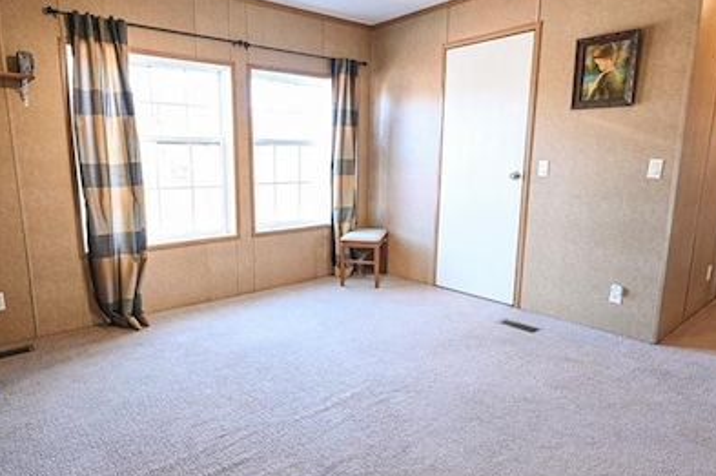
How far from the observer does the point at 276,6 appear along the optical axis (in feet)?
12.7

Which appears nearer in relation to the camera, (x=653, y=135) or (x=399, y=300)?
(x=653, y=135)

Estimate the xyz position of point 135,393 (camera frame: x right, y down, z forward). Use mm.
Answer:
(-1187, 823, 2329)

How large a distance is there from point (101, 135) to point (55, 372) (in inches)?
61.4

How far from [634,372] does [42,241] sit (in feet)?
12.5

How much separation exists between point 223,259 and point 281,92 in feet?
5.34

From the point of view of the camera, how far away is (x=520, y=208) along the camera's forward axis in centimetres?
366

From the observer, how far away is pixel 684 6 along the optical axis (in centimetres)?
278

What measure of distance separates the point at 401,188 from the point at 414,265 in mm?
775

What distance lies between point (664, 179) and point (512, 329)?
4.40 feet

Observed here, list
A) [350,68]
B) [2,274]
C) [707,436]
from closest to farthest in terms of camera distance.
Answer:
[707,436], [2,274], [350,68]

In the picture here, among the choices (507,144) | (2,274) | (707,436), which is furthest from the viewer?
(507,144)

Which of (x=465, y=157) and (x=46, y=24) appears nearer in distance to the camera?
(x=46, y=24)

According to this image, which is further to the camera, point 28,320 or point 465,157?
point 465,157

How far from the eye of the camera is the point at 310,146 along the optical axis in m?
4.44

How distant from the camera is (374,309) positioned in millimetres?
3716

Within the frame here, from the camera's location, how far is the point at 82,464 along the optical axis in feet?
5.84

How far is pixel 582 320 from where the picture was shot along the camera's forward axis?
11.1 feet

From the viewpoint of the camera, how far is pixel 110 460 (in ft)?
5.94

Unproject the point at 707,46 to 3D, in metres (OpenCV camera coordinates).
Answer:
(2.14, -1.18, 2.94)

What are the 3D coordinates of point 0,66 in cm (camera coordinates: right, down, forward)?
(-222, -106, 269)

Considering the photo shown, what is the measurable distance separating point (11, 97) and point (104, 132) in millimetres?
549

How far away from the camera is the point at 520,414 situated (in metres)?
2.24
